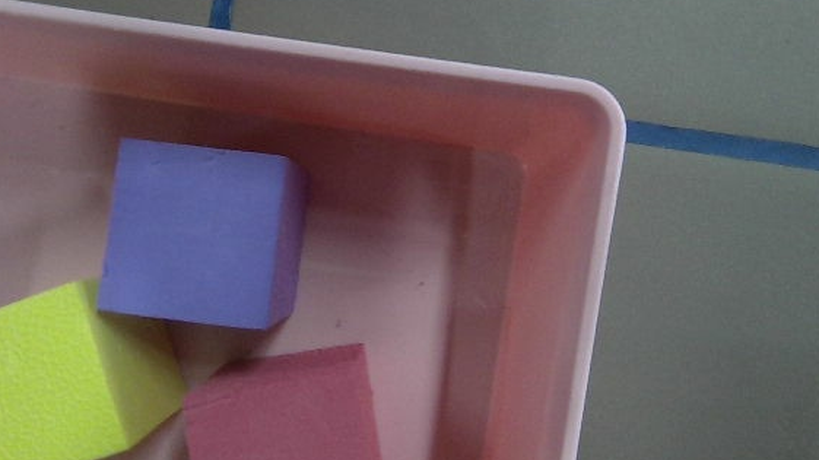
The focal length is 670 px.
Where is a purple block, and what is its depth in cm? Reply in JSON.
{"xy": [205, 221], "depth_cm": 23.8}
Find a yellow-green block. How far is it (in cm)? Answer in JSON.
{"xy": [50, 384], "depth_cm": 23.4}
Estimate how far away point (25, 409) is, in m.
0.23
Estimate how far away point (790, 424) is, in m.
0.28
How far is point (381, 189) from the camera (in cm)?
29.5
